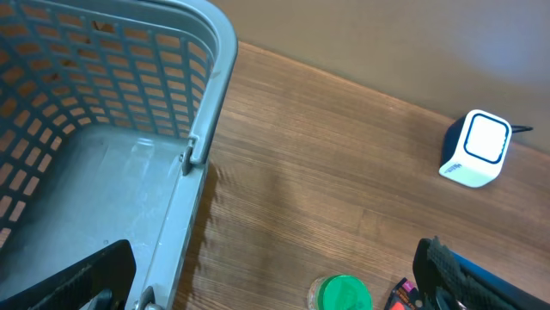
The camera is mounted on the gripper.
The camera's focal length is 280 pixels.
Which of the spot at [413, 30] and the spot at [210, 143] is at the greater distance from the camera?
spot at [413, 30]
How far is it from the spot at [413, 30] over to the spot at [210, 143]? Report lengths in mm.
461
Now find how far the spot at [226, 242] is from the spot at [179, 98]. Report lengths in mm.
233
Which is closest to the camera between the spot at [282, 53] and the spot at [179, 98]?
spot at [179, 98]
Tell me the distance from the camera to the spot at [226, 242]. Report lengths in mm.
444
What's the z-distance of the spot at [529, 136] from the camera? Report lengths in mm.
605
